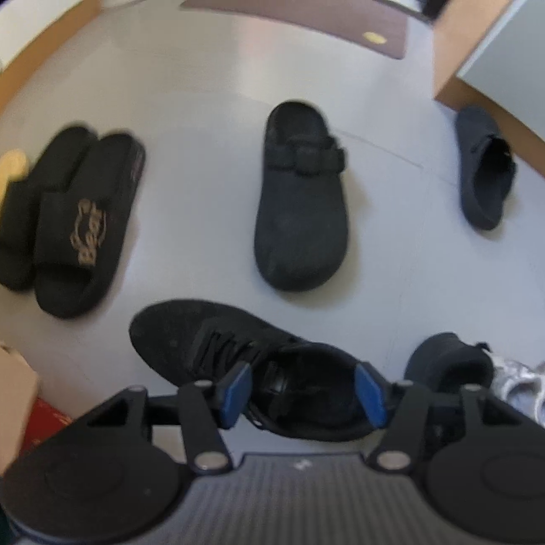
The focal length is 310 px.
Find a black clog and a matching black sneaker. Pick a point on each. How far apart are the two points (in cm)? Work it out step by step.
Black clog: at (301, 201), depth ≈ 36.6 cm
Matching black sneaker: at (448, 361), depth ≈ 34.0 cm
Gap in the image plane ≈ 25.8 cm
Depth gap = 36.6 - 34.0 = 2.6 cm
Total distance = √(gap in the image plane² + depth gap²) = √(25.8² + 2.6²) = 25.9 cm
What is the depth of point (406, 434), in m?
0.07
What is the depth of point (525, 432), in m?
0.06
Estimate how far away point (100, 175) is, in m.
0.36
